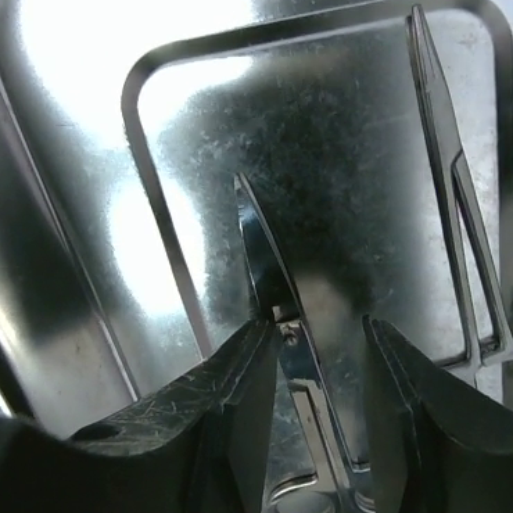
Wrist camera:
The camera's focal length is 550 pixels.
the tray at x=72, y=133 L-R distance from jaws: left 6 cm
